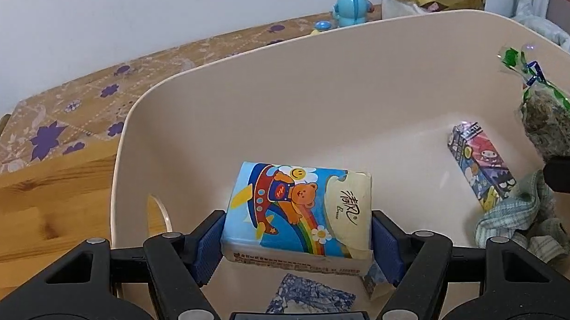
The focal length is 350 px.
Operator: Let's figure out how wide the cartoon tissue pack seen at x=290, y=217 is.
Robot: 6.0 centimetres
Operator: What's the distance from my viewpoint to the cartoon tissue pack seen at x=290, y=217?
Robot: 14.0 centimetres
